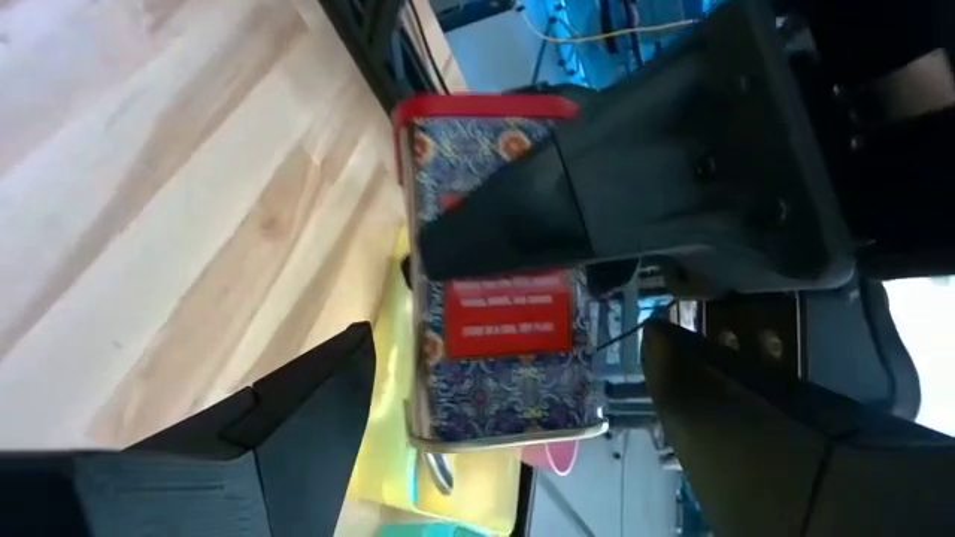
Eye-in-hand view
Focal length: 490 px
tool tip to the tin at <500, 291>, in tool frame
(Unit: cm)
0.5 cm left; 1.3 cm up; 0.3 cm forward
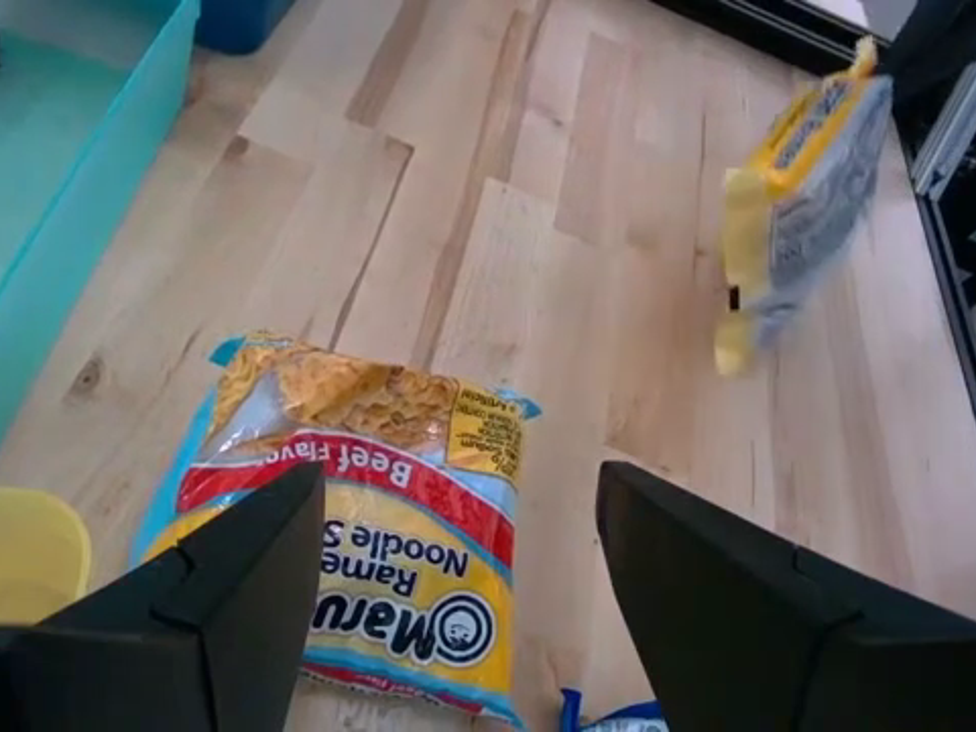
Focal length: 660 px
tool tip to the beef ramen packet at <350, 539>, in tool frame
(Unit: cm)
2.7 cm left; 6.0 cm down; 7.3 cm forward
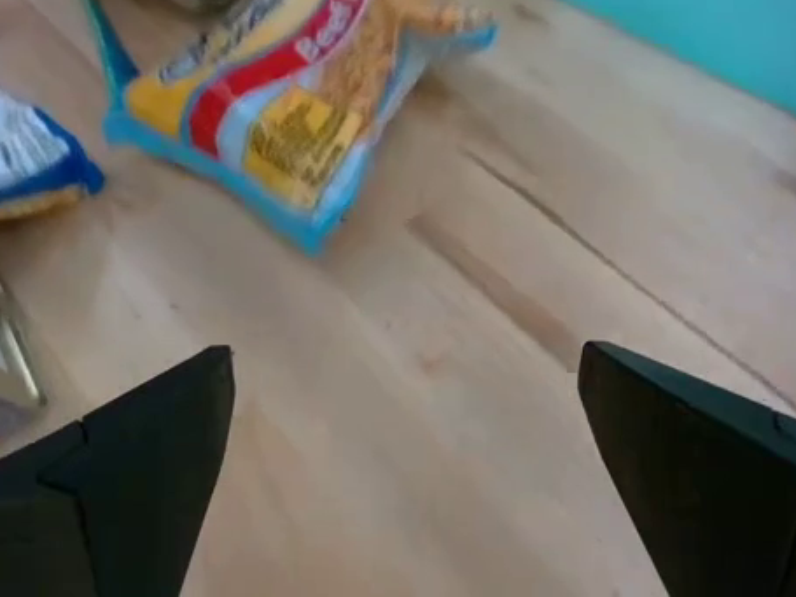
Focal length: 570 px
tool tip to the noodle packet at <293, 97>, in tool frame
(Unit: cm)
3.7 cm left; 4.5 cm up; 11.2 cm forward
